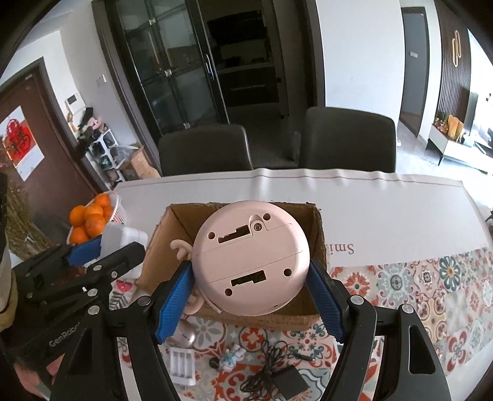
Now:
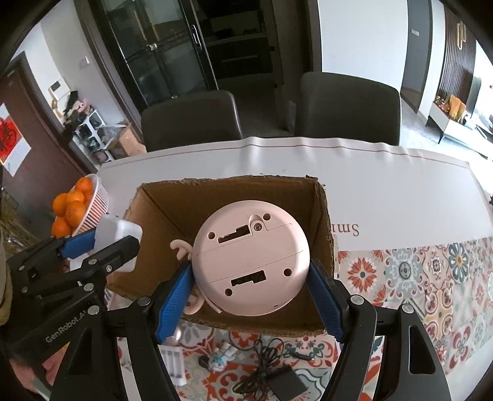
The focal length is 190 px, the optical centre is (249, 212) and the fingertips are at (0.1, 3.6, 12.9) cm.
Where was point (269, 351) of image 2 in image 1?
[274, 351]
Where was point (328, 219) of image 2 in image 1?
[322, 234]
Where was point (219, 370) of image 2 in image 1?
[228, 370]
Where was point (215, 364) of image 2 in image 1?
[225, 362]
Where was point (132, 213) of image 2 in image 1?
[161, 228]
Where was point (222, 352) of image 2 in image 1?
[232, 352]
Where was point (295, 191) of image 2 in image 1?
[297, 213]
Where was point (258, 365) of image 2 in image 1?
[264, 364]
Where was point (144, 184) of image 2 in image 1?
[173, 205]
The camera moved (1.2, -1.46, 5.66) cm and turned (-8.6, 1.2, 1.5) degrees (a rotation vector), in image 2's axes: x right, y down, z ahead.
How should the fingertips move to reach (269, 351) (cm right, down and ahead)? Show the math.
Match in image 1: (274, 351)
Lens distortion: significant, but it mostly cancels in the depth
With the camera's turn undone = (274, 351) rotated by (8.6, -1.2, -1.5) degrees = (271, 310)
Shift in y = 310 − 351 = -41 px
Pixels from centre = 310 − 212 = 98 px
Depth = (focal length × move down − pixels from centre × move ahead) / shift = (190 × (-1.46) − 98 × 5.66) / (-41) = (-277.4 − 554.68) / (-41) = -832.08 / (-41) = 20.3 cm
Right of the camera ≈ 2.7 cm
Down from the camera ≈ 18.6 cm
Offset = (right, down, depth) − fingertips = (2.7, 18.6, 20.3) − (0.1, 3.6, 12.9) = (2.6, 15.0, 7.4) cm
Between the fingers? no
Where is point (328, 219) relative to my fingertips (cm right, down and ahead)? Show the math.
Match in image 1: (322, 234)
Lens distortion: too large to triangulate
Depth by eye ≈ 16.1 cm
Right of the camera ≈ 7.1 cm
Down from the camera ≈ 0.7 cm
Offset = (right, down, depth) − fingertips = (7.1, 0.7, 16.1) − (0.1, 3.6, 12.9) = (7.0, -2.9, 3.2) cm
Between the fingers? no
